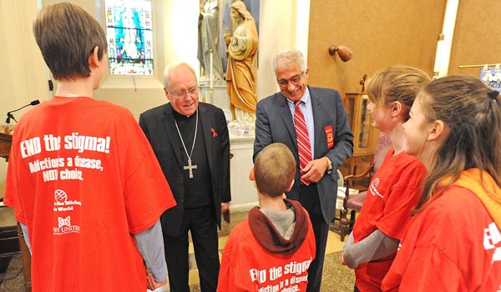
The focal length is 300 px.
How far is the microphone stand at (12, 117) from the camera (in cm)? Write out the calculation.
Edge pixels: (5, 118), (39, 103)
Actual size: about 27.9 cm
Apparent size = sqrt((39 - 5)^2 + (118 - 103)^2) = 37 px
Depth = focal length * actual size / apparent size = 300 * 27.9 / 37 = 226.2 cm
